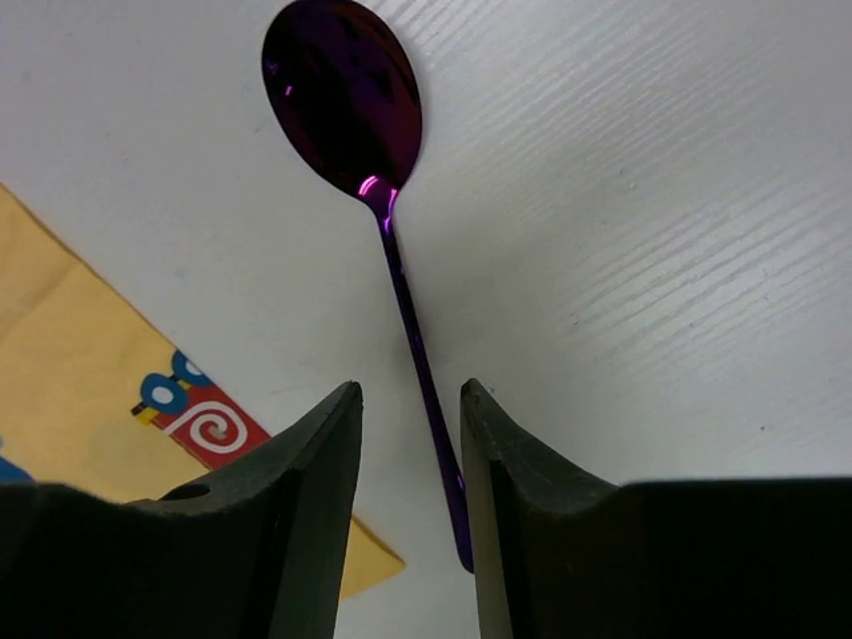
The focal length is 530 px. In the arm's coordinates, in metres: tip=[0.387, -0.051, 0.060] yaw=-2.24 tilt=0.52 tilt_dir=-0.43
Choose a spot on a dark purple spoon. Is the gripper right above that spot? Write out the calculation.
Dark purple spoon: at (338, 76)
Going straight down, the gripper lands at: (425, 347)
Error right in the image ≈ -0.022 m
Error up in the image ≈ 0.084 m
Image right, in the arm's axes = (cos(yaw), sin(yaw)) = (cos(-2.24), sin(-2.24)) = (-0.620, -0.784)
Image up, in the arm's axes = (-sin(yaw), cos(yaw)) = (0.784, -0.620)
Move = error right × image right + error up × image up = -0.022 × (-0.620, -0.784) + 0.084 × (0.784, -0.620) = (0.079, -0.035) m
Target = tip + move = (0.387, -0.051) + (0.079, -0.035) = (0.466, -0.086) m
Distance to move = √(0.079² + (-0.035)²) = 0.086 m
Lined up (within 0.02 m)? 0.086 ≥ 0.02, so no
